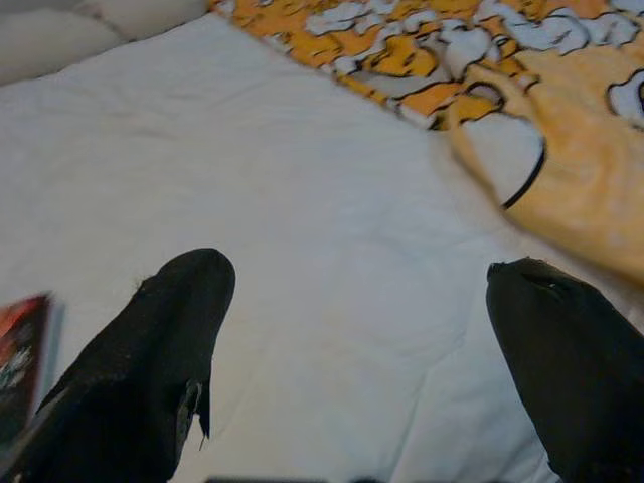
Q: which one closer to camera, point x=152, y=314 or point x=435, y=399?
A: point x=152, y=314
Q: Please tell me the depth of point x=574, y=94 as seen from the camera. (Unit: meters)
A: 0.465
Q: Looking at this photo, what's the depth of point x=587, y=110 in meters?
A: 0.411
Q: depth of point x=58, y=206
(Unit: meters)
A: 0.535
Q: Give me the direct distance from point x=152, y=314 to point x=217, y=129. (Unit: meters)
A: 0.594
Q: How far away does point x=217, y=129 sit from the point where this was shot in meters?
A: 0.617
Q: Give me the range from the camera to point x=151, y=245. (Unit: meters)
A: 0.447
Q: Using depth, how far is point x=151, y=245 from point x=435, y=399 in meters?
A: 0.326
